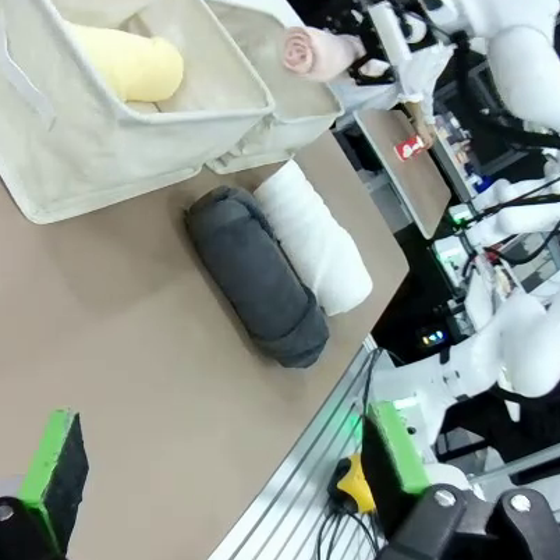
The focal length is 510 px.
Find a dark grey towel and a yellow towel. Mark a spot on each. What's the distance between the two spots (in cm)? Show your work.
Dark grey towel: pixel (227, 226), depth ~ 50.9 cm
Yellow towel: pixel (141, 66), depth ~ 51.4 cm
Offset across the image ~ 20.2 cm
Depth offset = 51.4 - 50.9 = 0.5 cm
Total distance = sqrt(offset across the image**2 + depth offset**2) = sqrt(20.2**2 + 0.5**2) = 20.2 cm
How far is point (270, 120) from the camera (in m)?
0.589
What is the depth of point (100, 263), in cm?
44.1
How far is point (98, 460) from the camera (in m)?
0.352
